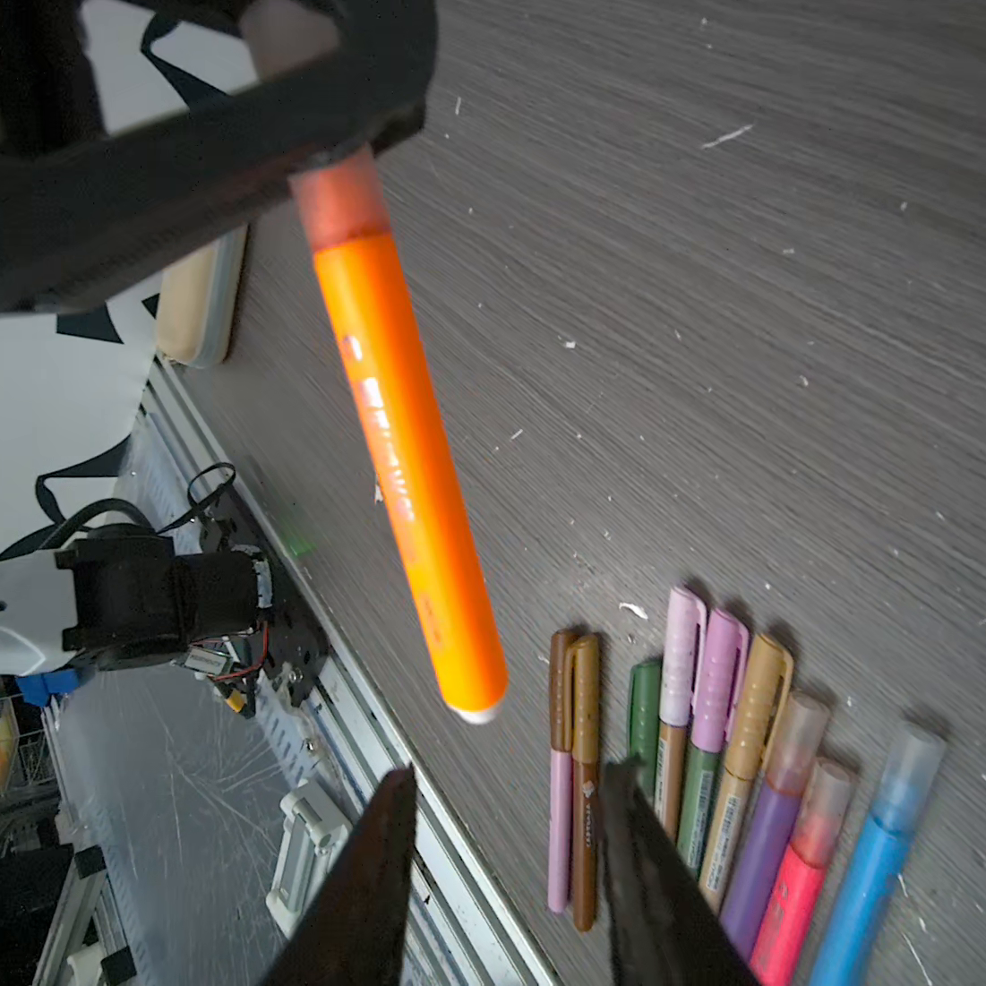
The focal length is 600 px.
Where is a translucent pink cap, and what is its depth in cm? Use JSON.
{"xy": [801, 723], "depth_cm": 23.9}
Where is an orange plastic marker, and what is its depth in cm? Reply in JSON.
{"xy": [342, 208], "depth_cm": 10.2}
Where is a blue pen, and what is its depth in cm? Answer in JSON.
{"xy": [879, 857], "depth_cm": 22.0}
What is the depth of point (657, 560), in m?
0.293
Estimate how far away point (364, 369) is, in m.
0.109
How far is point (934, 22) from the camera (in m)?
0.230
